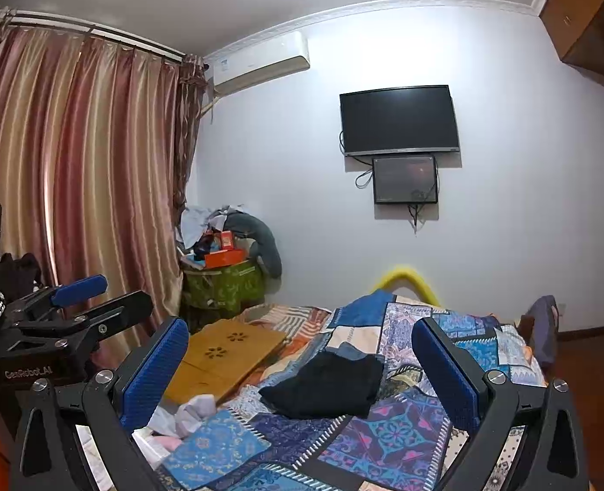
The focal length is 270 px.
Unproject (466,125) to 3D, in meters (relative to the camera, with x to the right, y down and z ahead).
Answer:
(1.017, -0.743, 1.309)

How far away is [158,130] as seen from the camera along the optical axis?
167.3 centimetres

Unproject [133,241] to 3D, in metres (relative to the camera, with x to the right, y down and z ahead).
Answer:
(-1.073, -0.027, 1.461)

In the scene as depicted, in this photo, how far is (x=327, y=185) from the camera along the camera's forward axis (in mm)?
1749

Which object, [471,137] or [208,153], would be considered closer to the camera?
[471,137]

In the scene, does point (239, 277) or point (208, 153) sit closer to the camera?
point (239, 277)

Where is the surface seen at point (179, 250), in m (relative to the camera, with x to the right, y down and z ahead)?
(-0.876, 0.032, 1.776)

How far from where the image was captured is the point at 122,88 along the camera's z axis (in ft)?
4.362

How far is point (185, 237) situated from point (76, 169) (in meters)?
0.954

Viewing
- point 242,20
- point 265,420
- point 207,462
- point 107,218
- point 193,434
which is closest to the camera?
point 207,462

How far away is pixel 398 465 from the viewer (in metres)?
0.296

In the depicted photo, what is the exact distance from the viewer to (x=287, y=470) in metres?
0.295

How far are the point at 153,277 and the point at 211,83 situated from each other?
68.36 inches

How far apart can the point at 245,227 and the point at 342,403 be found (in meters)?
1.497

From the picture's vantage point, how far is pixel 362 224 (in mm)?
1695

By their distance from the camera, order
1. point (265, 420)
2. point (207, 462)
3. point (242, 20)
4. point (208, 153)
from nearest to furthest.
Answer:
point (207, 462) < point (265, 420) < point (242, 20) < point (208, 153)

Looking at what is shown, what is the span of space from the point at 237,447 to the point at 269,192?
5.654 feet

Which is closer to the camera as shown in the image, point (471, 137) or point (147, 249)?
point (471, 137)

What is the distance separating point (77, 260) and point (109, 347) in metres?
0.527

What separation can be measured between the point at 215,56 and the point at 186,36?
388mm

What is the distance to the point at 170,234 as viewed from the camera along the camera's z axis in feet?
5.709

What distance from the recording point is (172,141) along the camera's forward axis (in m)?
1.841

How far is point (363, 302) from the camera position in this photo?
99.4 centimetres
